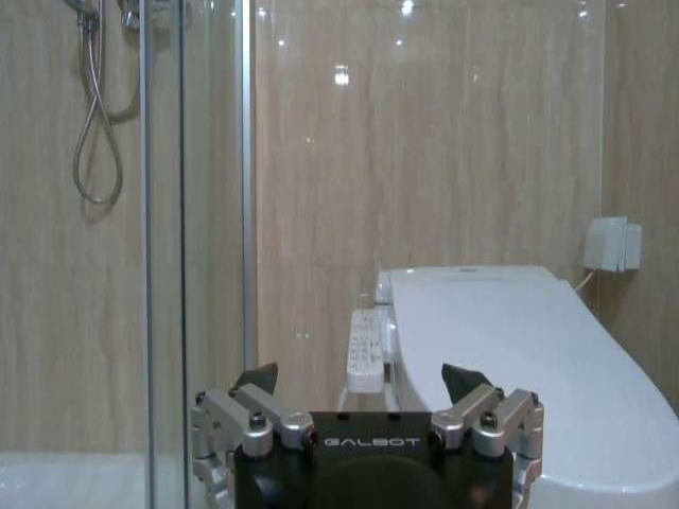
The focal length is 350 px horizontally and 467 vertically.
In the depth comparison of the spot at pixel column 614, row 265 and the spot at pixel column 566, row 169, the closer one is the spot at pixel column 614, row 265.
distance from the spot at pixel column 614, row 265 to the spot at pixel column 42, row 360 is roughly 1681 mm
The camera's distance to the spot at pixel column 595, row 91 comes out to 1031 mm.
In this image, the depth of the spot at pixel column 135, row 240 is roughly 1033 mm.
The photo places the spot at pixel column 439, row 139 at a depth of 1056 mm.
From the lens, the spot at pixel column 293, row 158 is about 1062 mm away.
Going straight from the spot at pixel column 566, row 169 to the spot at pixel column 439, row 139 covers 387 mm.
